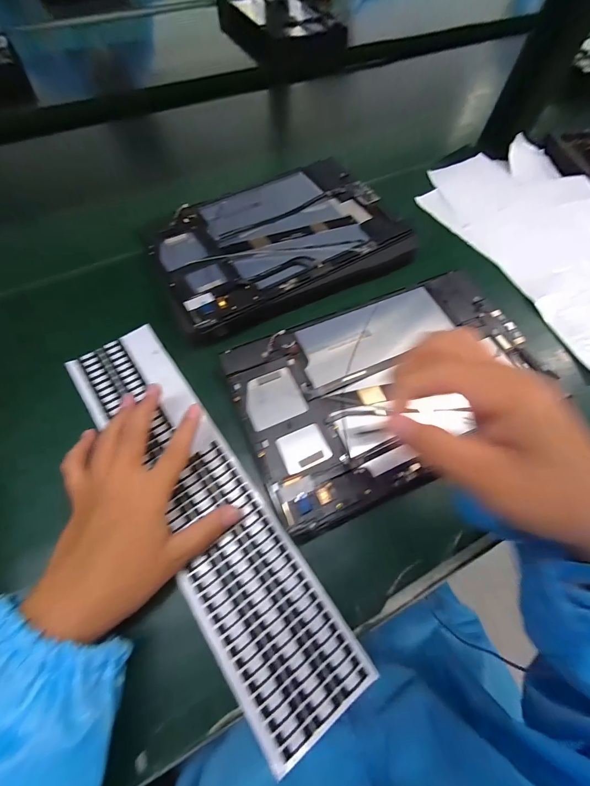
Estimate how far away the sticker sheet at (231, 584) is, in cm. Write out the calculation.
Edge pixels: (123, 335), (326, 733)
True size ≈ 32.6 cm
Size in pixels = sqrt((326 - 123)^2 + (733 - 335)^2) = 447 px
Focal length ≈ 330 px
Distance = focal length * true size / size in pixels = 330 * 32.6 / 447 = 24.1 cm
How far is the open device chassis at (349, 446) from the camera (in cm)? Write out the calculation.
Edge pixels: (267, 493), (565, 352)
True size ≈ 26.5 cm
Size in pixels = sqrt((565 - 267)^2 + (493 - 352)^2) = 330 px
Distance = focal length * true size / size in pixels = 330 * 26.5 / 330 = 26.5 cm
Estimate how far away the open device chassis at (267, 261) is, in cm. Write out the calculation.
Edge pixels: (177, 320), (409, 228)
True size ≈ 25.1 cm
Size in pixels = sqrt((409 - 177)^2 + (320 - 228)^2) = 250 px
Distance = focal length * true size / size in pixels = 330 * 25.1 / 250 = 33.1 cm
